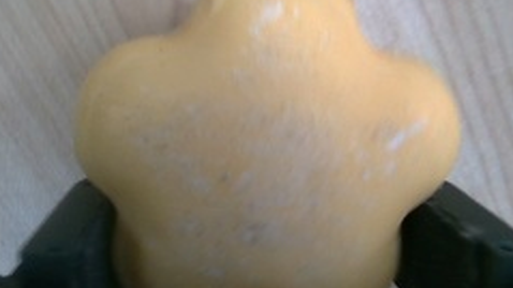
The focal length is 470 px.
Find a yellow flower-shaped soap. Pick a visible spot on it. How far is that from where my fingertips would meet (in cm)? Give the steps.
Where the fingertips would meet: at (270, 216), depth ≈ 11.2 cm
Yellow flower-shaped soap: at (267, 134), depth ≈ 7.1 cm
Ahead = object depth − fingertip depth = 7.1 − 11.2 = -4.1 cm
Right of the fingertips ≈ -0.4 cm
Down from the fingertips ≈ -1.5 cm
Straight-line distance = √(ahead² + right² + down²) = √((-4.1)² + (-0.4)² + (-1.5)²) = 4.4 cm
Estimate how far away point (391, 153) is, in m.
0.074
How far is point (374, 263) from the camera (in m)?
0.079
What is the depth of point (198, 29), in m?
0.071
